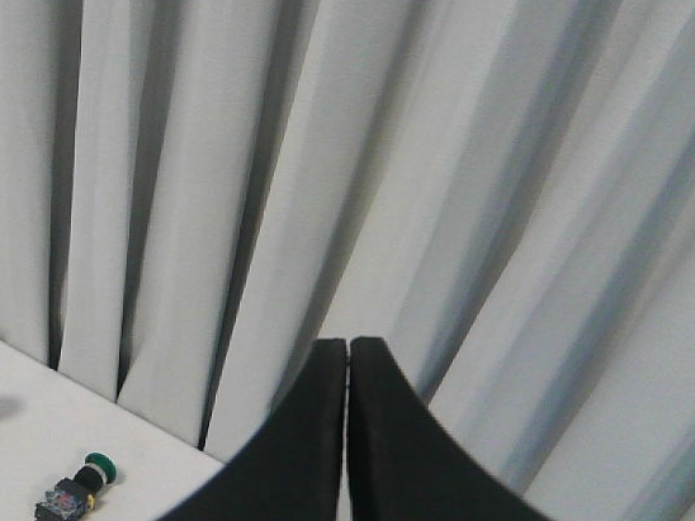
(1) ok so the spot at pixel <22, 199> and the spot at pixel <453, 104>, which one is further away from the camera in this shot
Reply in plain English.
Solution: Looks like the spot at pixel <22, 199>.
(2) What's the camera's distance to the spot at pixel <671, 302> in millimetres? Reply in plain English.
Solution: I'd say 485 millimeters.
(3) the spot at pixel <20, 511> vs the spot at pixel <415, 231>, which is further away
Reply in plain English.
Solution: The spot at pixel <20, 511>.
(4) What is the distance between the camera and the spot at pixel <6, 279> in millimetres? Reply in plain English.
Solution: Somewhere near 751 millimeters.
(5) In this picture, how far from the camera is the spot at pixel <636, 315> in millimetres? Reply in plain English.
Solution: It's 518 millimeters away.
